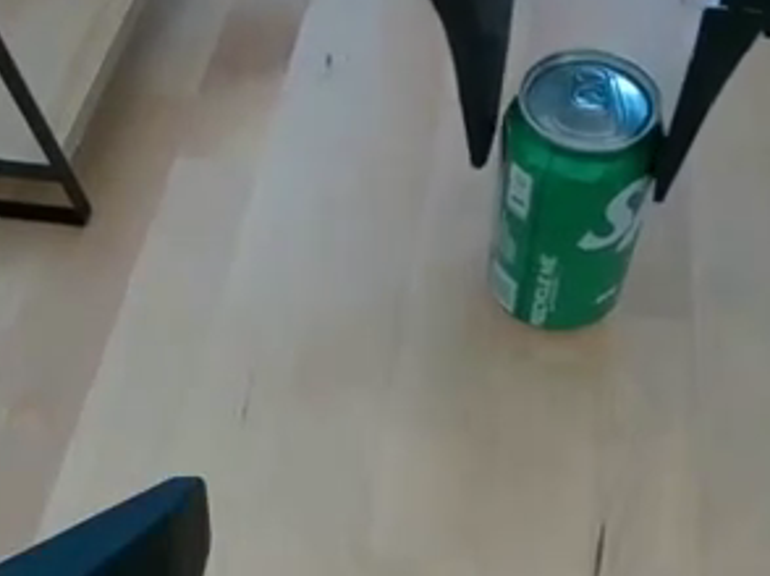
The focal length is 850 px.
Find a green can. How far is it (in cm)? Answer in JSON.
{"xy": [580, 129], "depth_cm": 31.7}
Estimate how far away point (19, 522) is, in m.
0.365
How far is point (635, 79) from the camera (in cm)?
32.8
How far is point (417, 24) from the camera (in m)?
0.527
